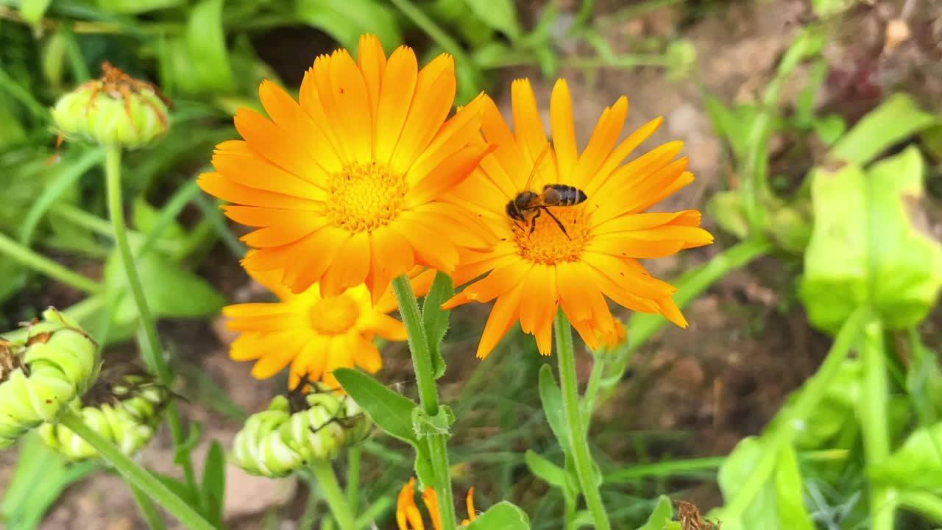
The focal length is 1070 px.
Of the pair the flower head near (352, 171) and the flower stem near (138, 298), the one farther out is the flower stem.
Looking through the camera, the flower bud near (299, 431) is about 214 millimeters away.
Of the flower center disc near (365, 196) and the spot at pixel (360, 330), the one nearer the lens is the flower center disc near (365, 196).
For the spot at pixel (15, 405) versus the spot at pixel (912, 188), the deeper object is the spot at pixel (912, 188).
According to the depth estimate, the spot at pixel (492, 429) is 308 millimeters from the camera.
